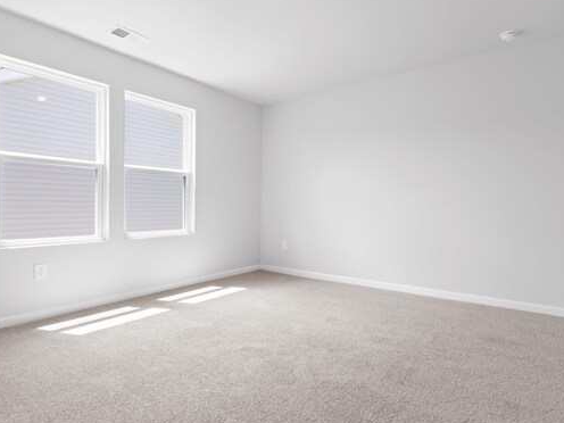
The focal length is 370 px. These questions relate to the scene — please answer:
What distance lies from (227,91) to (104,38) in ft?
5.75

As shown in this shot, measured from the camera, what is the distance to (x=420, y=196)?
4.04m

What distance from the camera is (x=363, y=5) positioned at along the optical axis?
273 cm

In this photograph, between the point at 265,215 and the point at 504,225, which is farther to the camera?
the point at 265,215

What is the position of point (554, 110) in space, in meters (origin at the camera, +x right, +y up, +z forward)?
(2.42, 0.90, 3.27)

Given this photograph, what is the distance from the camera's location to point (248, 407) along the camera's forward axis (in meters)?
1.76

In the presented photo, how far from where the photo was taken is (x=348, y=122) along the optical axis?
15.0ft

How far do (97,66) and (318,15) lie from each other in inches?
83.2

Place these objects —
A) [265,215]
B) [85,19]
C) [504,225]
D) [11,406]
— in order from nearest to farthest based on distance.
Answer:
1. [11,406]
2. [85,19]
3. [504,225]
4. [265,215]

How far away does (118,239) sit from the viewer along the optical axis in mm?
3635

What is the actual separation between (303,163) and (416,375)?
333 centimetres

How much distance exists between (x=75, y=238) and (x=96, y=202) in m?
0.38

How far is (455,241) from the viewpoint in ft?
12.5

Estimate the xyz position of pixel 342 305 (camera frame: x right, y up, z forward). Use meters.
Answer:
(0.59, -0.92, 3.60)

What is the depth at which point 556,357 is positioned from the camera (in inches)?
93.6

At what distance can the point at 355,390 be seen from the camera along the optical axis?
1932 mm

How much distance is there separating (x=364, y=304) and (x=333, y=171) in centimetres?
179

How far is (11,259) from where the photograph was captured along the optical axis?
9.48 feet

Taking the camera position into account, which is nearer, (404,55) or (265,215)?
(404,55)

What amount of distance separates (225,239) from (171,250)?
34.7 inches

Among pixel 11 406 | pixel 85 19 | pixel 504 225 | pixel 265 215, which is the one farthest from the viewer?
pixel 265 215

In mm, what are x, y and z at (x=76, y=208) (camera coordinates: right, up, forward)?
(-1897, 28, 3369)
